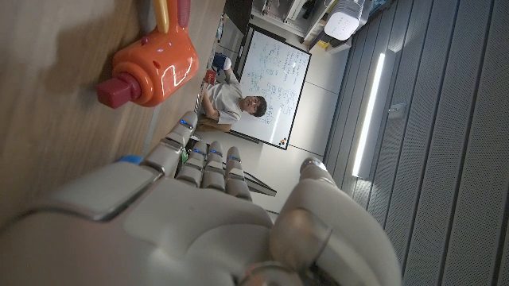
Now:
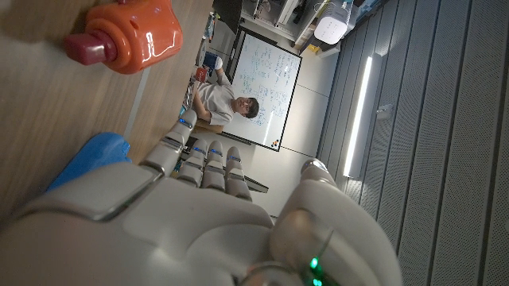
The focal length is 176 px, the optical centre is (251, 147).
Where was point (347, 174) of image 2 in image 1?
[356, 174]
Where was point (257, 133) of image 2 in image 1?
[264, 132]
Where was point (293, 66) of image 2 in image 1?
[302, 63]
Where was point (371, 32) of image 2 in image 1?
[384, 27]
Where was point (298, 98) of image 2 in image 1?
[307, 96]
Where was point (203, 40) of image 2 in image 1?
[213, 43]
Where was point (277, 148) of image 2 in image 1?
[284, 147]
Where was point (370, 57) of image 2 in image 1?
[382, 54]
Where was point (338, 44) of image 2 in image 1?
[349, 40]
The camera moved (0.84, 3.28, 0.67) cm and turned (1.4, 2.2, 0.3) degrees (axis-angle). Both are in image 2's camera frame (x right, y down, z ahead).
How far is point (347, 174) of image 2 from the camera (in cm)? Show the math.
Same point in image 1: (356, 174)
Lens distortion: small
With the camera's turn undone = (356, 174) rotated by (-1.4, -2.2, -0.3) degrees = (348, 177)
Parallax in y = 177 - 174 = 3 px, too small to triangulate
Estimated depth: about 175.7 cm
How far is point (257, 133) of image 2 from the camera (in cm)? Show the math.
Same point in image 1: (264, 132)
Lens distortion: small
With the camera's turn undone = (264, 132) rotated by (-1.4, -2.2, -0.3) degrees = (257, 136)
Parallax in y = 136 - 133 = 3 px, too small to triangulate
Estimated depth: about 209.8 cm
